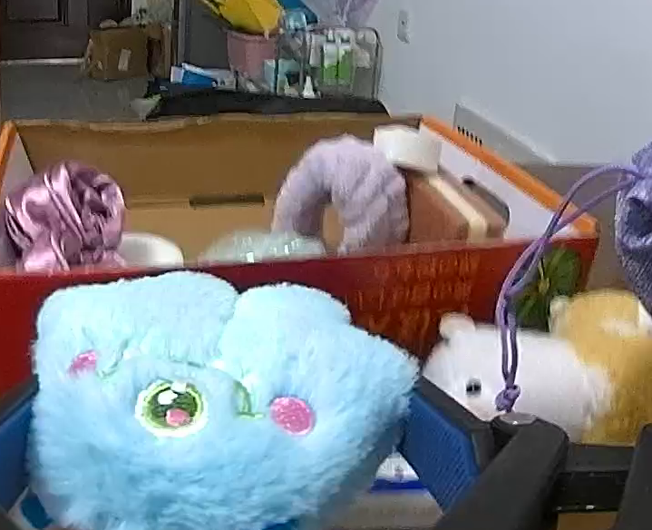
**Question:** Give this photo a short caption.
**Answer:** Fluffy plush toy in front of an open box

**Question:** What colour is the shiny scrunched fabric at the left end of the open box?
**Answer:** It's a pinkish mauve.

**Question:** Of the two, the fluffy light-blue plush toy located at (216, 395) and the spot at pixel (388, 499), which one is farther back? Answer in a sentence.
**Answer:** From the camera's viewpoint, the farther of the fluffy light-blue plush toy located at (216, 395) and the spot at pixel (388, 499) is the spot at pixel (388, 499).

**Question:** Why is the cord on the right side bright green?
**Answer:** The cord on the right is actually purple, not green.

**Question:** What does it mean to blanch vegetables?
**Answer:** Boil briefly, then cool in ice water

